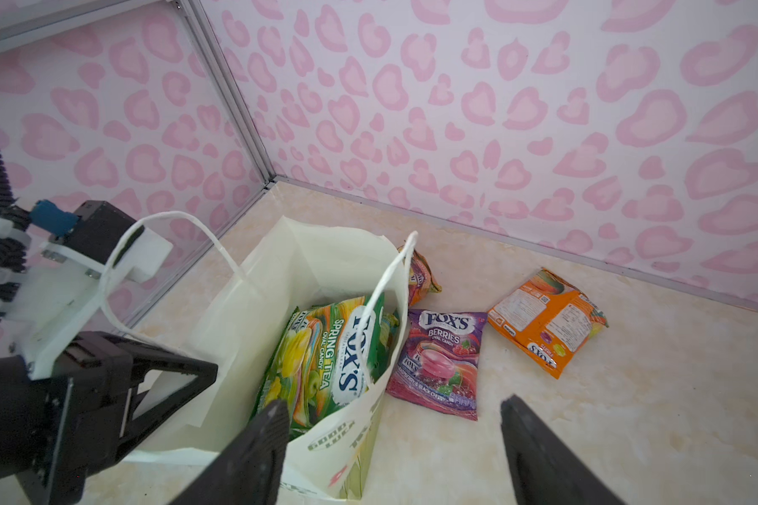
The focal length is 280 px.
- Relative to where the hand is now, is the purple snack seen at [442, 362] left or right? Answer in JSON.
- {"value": "right"}
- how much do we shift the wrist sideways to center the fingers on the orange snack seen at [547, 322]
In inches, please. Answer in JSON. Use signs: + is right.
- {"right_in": 9.6}
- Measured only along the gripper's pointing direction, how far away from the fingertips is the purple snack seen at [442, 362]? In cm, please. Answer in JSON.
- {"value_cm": 24.2}
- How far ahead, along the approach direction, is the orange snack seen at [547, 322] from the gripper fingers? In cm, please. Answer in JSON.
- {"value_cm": 29.3}
